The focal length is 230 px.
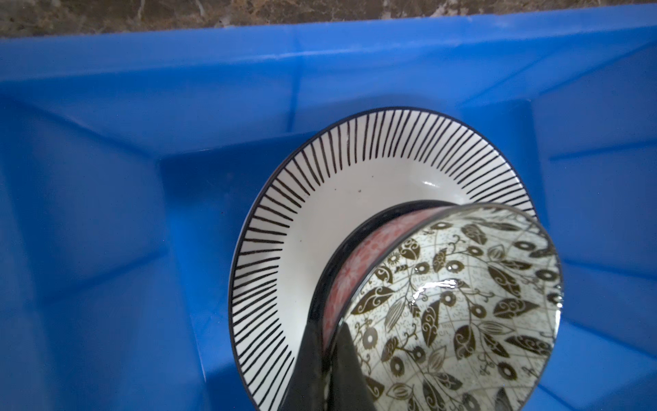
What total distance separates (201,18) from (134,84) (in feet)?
0.412

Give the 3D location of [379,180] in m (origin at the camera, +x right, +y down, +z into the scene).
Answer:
(0.037, -0.016, 0.157)

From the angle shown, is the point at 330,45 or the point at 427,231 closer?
the point at 330,45

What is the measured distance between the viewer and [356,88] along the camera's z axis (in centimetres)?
12.1

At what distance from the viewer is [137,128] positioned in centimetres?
11.2

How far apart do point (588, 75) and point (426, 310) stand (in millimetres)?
220

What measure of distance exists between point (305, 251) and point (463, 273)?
0.311 feet

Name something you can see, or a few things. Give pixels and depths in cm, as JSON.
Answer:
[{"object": "striped-rim plate", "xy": [320, 198], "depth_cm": 14.6}, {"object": "black-white floral bowl", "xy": [462, 303], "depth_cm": 13.8}]

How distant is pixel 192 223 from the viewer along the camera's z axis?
0.162 meters

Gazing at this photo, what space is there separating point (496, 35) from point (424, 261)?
110mm

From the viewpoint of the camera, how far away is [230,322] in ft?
0.371

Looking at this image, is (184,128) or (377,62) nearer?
(377,62)

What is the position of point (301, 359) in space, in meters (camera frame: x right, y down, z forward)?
(-0.008, 0.046, 0.073)

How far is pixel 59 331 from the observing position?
7.5 centimetres

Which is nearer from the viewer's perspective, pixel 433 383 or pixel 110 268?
pixel 110 268

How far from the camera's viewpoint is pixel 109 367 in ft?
0.296

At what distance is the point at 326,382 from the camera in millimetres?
71

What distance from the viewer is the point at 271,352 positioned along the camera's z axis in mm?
132
